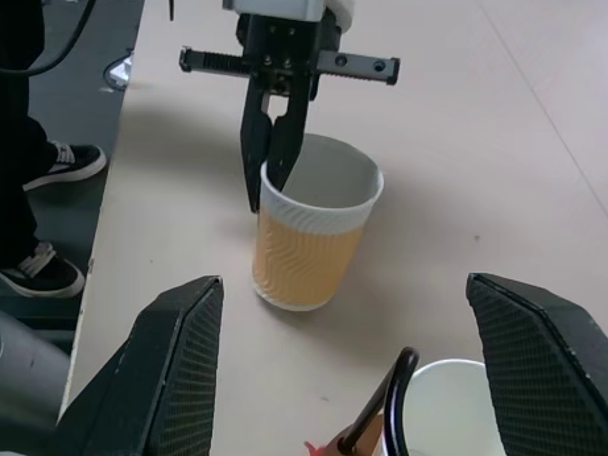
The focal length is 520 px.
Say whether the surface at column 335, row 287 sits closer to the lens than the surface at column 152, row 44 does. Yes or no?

yes

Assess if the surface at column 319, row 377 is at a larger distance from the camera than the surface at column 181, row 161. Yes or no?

no

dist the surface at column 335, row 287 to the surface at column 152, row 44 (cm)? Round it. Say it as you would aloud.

thirty centimetres

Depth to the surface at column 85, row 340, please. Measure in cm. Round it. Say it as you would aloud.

twenty-eight centimetres

